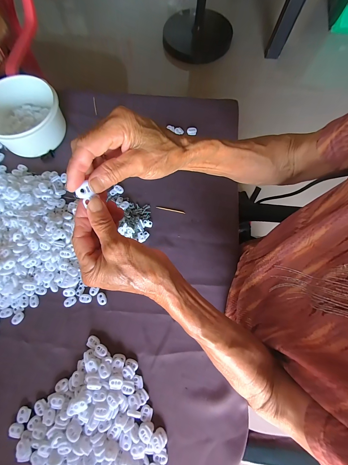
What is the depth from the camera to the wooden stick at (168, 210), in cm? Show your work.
Edges: (155, 207), (185, 212)
Actual span across the view ≈ 6.4 cm
Apparent span = √((185 - 155)² + (212 - 207)²) = 30 px
Focal length ≈ 210 px
Depth = focal length · actual span / apparent span = 210 · 6.4 / 30 = 44.8 cm
